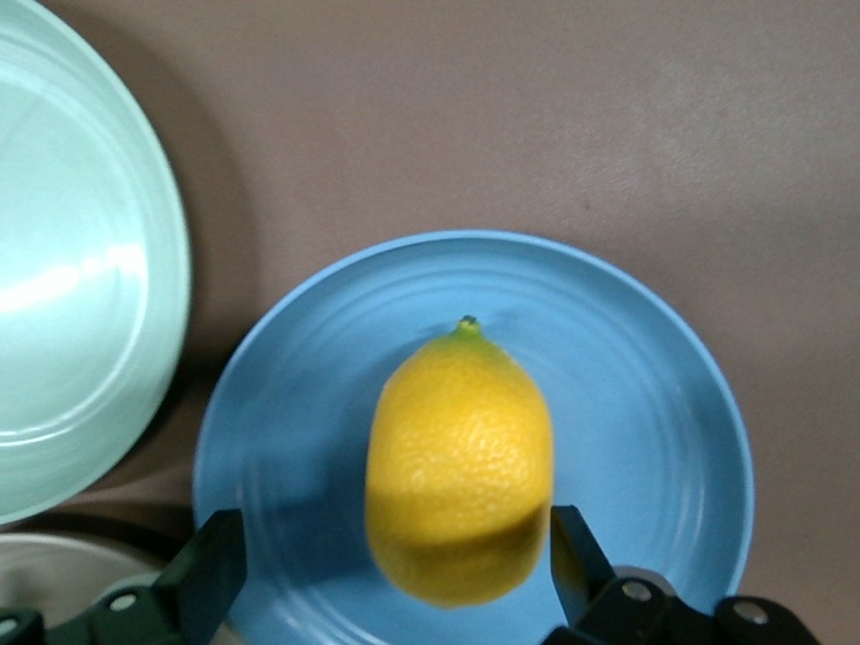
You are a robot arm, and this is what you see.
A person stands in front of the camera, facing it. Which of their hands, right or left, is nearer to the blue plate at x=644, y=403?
left
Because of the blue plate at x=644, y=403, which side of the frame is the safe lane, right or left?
left
